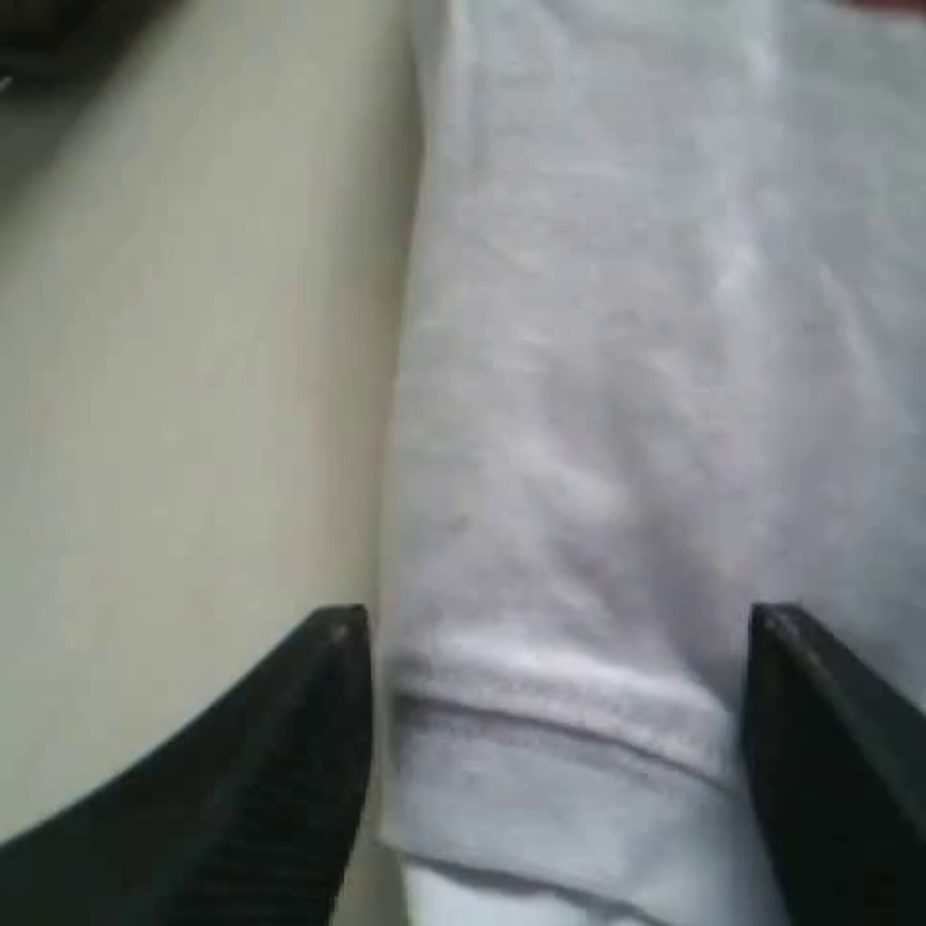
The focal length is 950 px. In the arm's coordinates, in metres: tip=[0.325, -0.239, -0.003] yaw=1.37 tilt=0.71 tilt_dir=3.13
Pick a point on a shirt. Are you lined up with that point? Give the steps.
Shirt: at (577, 704)
Spot straight below the gripper: (564, 674)
Gap right in the image: about 0.003 m
Gap up in the image: about -0.004 m
Image right, in the arm's axes = (cos(yaw), sin(yaw)) = (cos(1.37), sin(1.37)) = (0.199, 0.980)
Image up, in the arm's axes = (-sin(yaw), cos(yaw)) = (-0.980, 0.199)
Move = gap right * image right + gap up * image up = 0.003 * (0.199, 0.980) + (-0.004) * (-0.980, 0.199) = (0.005, 0.002) m
Goal = tip + move = (0.325, -0.239) + (0.005, 0.002) = (0.330, -0.237) m
Distance to move = sqrt(0.005^2 + 0.002^2) = 0.005 m
Lined up (within 0.02 m)? 0.005 < 0.02, so yes
